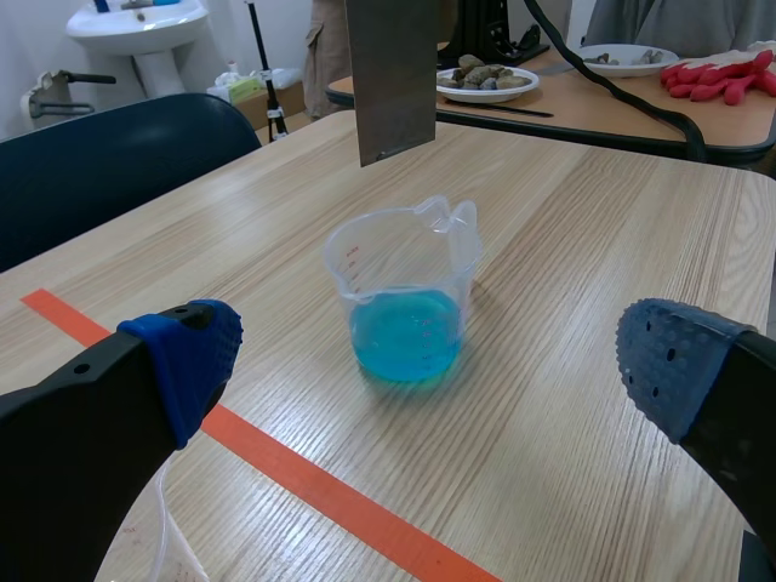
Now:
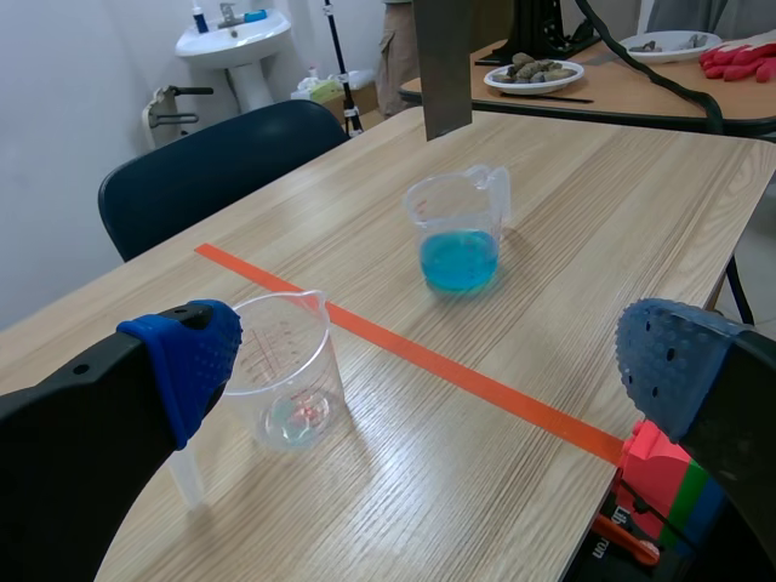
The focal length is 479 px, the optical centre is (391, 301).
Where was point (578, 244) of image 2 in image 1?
[567, 307]
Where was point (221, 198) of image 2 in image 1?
[84, 218]
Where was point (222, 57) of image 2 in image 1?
[126, 42]
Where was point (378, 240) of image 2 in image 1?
[292, 293]
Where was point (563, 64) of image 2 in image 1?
[514, 71]
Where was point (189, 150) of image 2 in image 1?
[35, 152]
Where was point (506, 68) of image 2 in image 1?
[451, 71]
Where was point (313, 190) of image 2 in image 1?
[208, 214]
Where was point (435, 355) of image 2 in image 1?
[376, 508]
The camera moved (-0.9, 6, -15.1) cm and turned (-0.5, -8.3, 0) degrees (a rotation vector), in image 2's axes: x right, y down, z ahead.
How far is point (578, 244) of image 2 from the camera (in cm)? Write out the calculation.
Match in image 1: (567, 307)
Lens distortion: small
Corrected for the turn = (567, 307) rotated by (0.5, 8.3, 0) degrees = (651, 303)
Parallax in x = 651 − 578 = 73 px
Pixels from centre = 651 − 391 = 260 px
Depth = (focal length × move right − pixels from centre × move ahead) ÷ parallax = (479 × (-0.9) − 260 × (-15.1)) ÷ 73 = (-431.1 − (-3926)) ÷ 73 = 3494.9 ÷ 73 = 47.9 cm
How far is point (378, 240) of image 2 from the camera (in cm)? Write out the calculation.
Match in image 1: (292, 293)
Lens distortion: small
Corrected for the turn = (292, 293) rotated by (0.5, 8.3, 0) degrees = (363, 289)
Parallax in y = 289 − 240 = 49 px
Pixels from centre = 289 − 301 = -12 px
Depth = (focal length × move down − pixels from centre × move ahead) ÷ parallax = (479 × 6 − (-12) × (-15.1)) ÷ 49 = (2874 − 181.2) ÷ 49 = 2692.8 ÷ 49 = 55.0 cm
